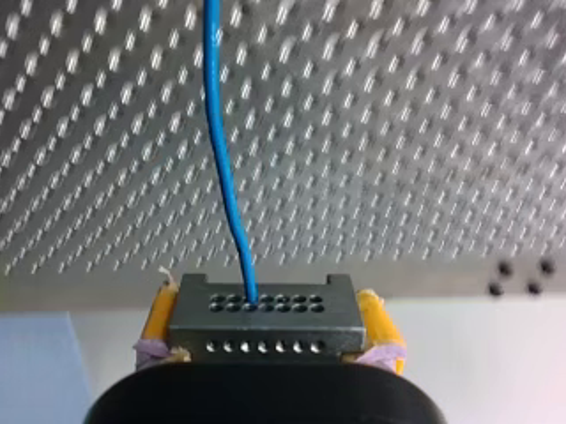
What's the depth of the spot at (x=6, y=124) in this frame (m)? 0.276 m
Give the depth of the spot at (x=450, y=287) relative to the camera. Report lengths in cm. 41.0 cm
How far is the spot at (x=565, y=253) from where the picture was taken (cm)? 37.8 cm
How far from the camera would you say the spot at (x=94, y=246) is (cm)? 36.1 cm
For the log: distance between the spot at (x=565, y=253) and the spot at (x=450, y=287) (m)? 0.080 m
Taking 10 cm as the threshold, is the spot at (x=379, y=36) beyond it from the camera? Yep
